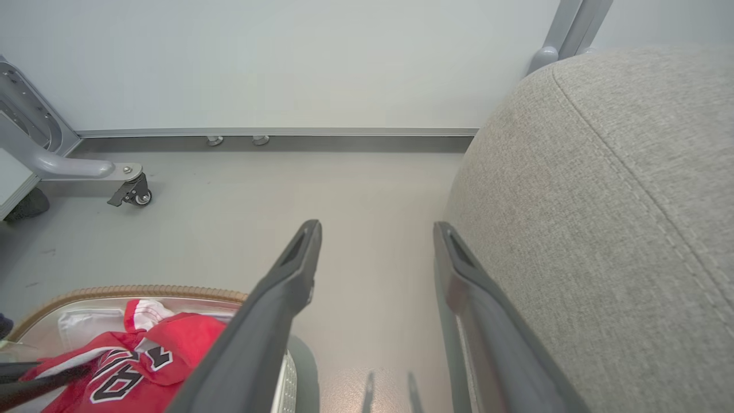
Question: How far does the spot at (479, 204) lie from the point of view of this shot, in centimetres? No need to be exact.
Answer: ~24 centimetres

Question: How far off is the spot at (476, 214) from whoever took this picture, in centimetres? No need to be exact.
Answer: ~25 centimetres

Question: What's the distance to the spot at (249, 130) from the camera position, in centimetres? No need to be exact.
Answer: ~59 centimetres

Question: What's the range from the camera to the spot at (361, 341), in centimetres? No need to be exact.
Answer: ~39 centimetres

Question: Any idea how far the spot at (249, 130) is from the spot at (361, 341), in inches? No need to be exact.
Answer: ~18 inches

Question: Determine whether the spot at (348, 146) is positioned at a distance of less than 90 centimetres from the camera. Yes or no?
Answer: Yes

